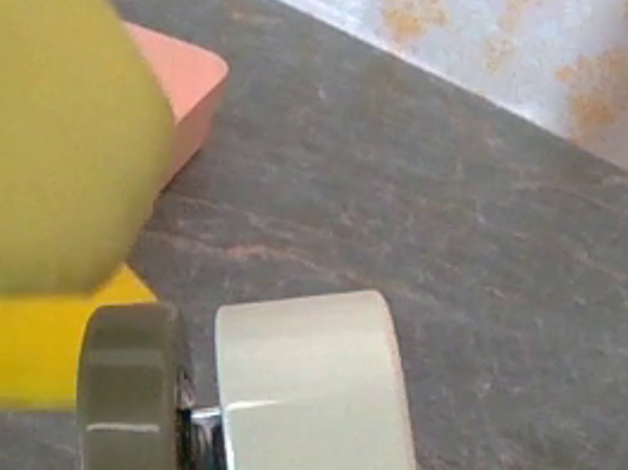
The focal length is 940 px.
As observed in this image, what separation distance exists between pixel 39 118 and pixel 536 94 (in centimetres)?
60.3

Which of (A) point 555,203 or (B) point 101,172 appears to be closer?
(B) point 101,172

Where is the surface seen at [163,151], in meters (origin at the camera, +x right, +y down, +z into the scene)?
(-0.011, -0.006, 0.066)

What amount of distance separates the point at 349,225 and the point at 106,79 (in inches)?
16.36

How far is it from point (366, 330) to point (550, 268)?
420 mm

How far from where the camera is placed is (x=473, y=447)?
357 millimetres

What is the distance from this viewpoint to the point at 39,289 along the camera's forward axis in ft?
0.197

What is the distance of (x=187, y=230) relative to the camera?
17.27 inches

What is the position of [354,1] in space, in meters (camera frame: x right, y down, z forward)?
(0.028, -0.163, 0.687)

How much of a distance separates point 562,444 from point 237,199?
19.9 cm

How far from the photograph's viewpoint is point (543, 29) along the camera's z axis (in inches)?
24.29

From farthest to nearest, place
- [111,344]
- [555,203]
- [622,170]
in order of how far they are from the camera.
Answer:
[622,170] → [555,203] → [111,344]

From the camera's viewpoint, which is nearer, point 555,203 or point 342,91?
point 555,203

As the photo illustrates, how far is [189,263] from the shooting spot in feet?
1.366

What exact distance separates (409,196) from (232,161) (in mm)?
97

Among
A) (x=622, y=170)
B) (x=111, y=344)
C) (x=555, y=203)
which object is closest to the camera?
(x=111, y=344)

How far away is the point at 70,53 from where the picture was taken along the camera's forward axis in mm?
59

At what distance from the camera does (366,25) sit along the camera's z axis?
68.7 centimetres

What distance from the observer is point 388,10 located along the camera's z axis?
0.674 m

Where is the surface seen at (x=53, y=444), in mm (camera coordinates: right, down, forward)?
(-89, 72, 311)

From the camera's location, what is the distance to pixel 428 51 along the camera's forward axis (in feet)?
2.185

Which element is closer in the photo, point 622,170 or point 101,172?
point 101,172
